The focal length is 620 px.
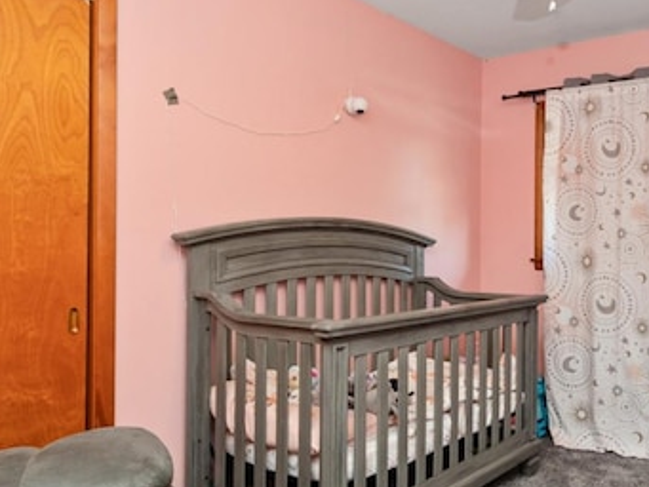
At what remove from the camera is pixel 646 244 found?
2.96 meters

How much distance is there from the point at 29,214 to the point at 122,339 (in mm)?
492

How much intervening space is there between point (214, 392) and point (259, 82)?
48.8 inches

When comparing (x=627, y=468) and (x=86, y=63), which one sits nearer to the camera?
(x=86, y=63)

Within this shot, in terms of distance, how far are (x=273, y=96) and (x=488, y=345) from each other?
4.57 feet

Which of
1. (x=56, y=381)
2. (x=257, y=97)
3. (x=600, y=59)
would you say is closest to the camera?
(x=56, y=381)

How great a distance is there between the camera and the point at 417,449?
7.17 feet

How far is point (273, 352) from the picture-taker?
6.94 ft

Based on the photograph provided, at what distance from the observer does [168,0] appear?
231cm

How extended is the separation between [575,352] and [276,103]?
6.58 feet

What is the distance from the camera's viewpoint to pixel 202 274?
7.74ft

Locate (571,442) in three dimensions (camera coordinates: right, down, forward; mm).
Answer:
(1317, 1058, 3136)

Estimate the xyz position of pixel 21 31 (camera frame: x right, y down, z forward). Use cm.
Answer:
(-88, -63, 201)

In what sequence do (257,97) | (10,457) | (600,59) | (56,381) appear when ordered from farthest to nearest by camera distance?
(600,59)
(257,97)
(56,381)
(10,457)

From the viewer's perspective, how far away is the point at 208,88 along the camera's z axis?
2.44 meters

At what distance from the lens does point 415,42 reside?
3.33m

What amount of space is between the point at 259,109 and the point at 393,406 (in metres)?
1.31

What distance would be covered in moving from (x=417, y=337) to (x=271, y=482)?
689 mm

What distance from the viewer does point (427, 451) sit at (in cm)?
227

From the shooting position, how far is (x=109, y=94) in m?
2.16

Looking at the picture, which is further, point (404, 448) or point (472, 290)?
point (472, 290)

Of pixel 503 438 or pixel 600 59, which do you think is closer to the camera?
pixel 503 438

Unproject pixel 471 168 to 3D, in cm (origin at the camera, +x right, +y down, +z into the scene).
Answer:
(92, -47, 375)
